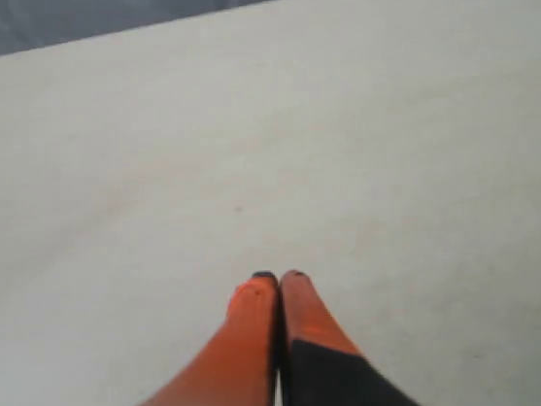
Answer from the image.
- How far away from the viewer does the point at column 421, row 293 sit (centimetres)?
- The depth is 33.7 centimetres.
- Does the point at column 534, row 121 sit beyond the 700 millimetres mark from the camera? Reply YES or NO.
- NO
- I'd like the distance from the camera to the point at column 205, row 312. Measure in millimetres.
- The point at column 205, row 312 sits about 337 millimetres away.
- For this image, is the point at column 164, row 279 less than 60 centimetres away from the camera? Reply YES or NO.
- YES
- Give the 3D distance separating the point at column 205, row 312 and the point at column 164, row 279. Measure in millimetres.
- Somewhere around 39 millimetres.
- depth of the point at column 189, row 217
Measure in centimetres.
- Roughly 37.3 centimetres from the viewpoint.
